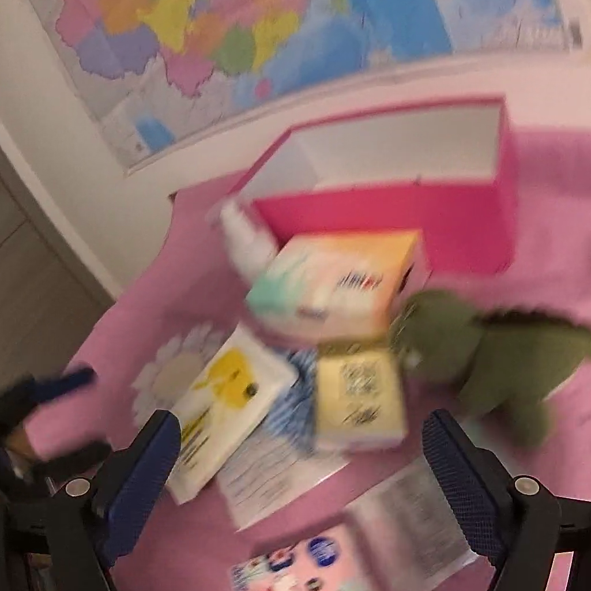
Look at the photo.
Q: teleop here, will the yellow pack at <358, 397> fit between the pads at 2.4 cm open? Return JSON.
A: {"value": false}
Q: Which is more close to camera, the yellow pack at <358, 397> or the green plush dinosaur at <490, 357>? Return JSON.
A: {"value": "green plush dinosaur"}
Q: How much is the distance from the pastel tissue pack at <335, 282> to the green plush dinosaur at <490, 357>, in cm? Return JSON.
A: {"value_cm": 12.2}
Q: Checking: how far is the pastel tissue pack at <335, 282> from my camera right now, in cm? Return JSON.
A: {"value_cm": 25.3}
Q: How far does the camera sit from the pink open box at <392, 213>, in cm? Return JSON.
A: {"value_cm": 26.0}
